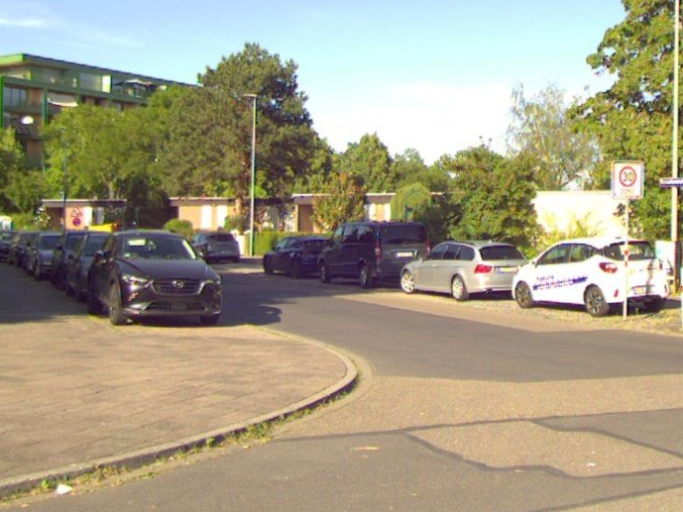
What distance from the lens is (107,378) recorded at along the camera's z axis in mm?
8928

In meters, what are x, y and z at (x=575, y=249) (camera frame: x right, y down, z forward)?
(4.74, -0.14, 19.53)

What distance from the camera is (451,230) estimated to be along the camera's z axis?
111ft

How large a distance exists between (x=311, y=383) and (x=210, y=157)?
50.5 meters

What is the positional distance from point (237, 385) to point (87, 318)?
6.95 meters

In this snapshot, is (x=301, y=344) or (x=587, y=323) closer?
(x=301, y=344)

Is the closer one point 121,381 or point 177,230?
point 121,381

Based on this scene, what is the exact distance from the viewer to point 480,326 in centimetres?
1549

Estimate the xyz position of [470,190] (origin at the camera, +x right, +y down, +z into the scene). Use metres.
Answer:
(4.38, -2.15, 32.77)

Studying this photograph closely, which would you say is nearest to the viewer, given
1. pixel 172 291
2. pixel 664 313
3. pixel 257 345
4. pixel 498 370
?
pixel 498 370

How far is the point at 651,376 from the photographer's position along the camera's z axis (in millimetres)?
9947

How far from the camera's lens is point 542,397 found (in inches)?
347

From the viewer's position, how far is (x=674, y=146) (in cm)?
2608

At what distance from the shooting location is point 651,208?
28.5m

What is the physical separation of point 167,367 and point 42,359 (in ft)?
4.47

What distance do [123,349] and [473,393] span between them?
14.2 ft

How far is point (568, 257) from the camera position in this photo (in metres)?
19.8

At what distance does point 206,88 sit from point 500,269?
4057cm

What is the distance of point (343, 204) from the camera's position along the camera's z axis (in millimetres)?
56833

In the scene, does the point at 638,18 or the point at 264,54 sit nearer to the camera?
the point at 638,18

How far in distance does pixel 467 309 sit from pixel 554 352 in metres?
6.33

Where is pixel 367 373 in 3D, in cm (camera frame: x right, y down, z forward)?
(28, 119, 1039)

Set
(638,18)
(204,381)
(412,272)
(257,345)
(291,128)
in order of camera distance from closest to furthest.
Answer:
(204,381) < (257,345) < (412,272) < (638,18) < (291,128)
